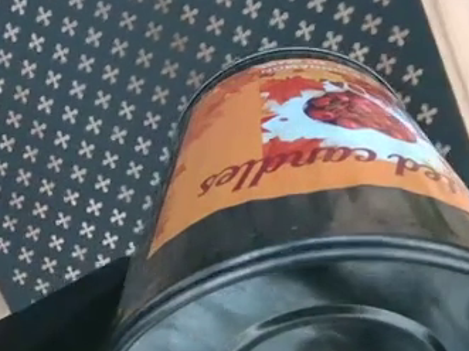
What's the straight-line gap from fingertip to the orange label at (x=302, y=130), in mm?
Around 37 millimetres.

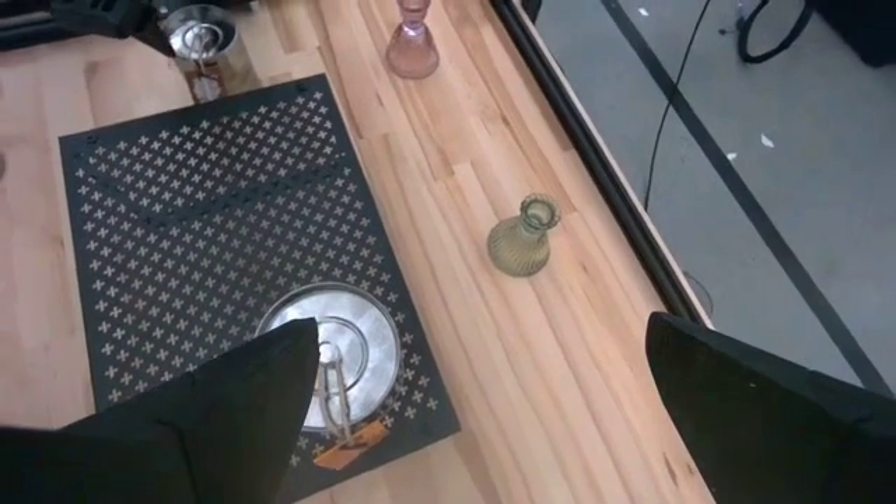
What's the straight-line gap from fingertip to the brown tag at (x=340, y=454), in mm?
Around 159 millimetres.

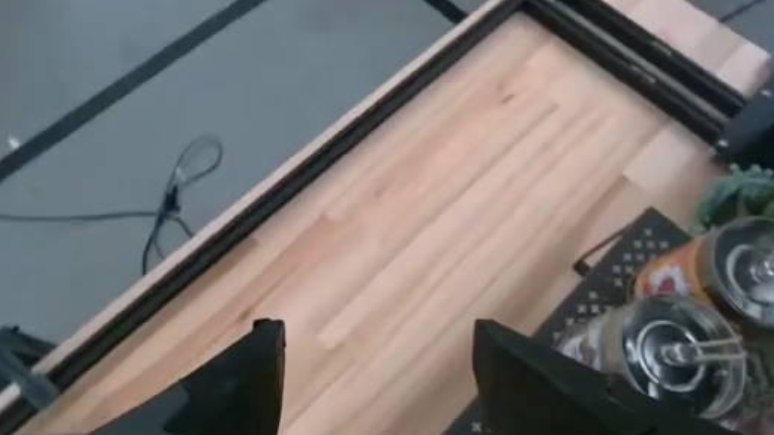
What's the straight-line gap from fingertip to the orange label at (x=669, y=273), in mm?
Around 317 millimetres.

